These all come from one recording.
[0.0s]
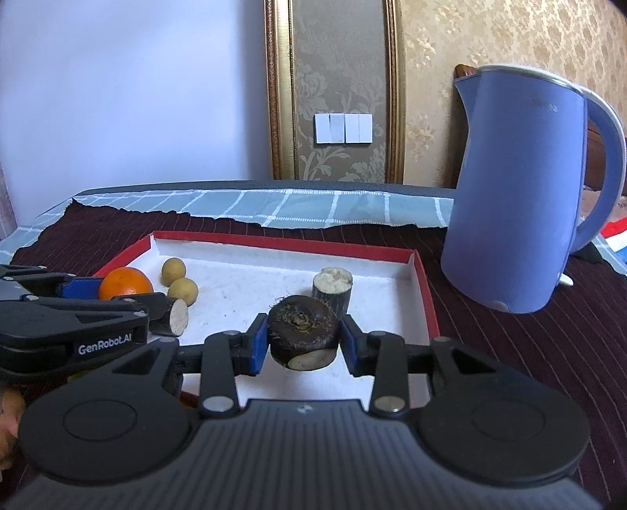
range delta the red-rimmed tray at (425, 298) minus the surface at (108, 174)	-65.2 centimetres
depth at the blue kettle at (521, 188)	19.8 centimetres
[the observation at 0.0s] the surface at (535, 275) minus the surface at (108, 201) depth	-39.0 centimetres
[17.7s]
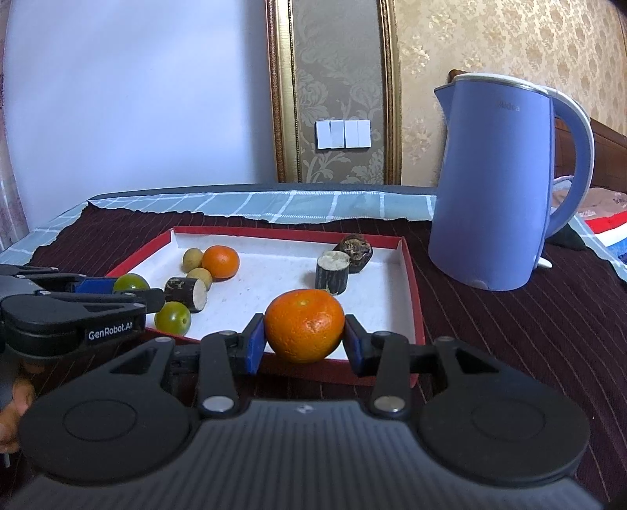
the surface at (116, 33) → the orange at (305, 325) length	123.5 centimetres
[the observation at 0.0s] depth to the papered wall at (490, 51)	73.9 centimetres
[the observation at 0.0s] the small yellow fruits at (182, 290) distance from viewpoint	25.0 centimetres
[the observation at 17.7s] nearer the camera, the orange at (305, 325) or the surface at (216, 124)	the orange at (305, 325)
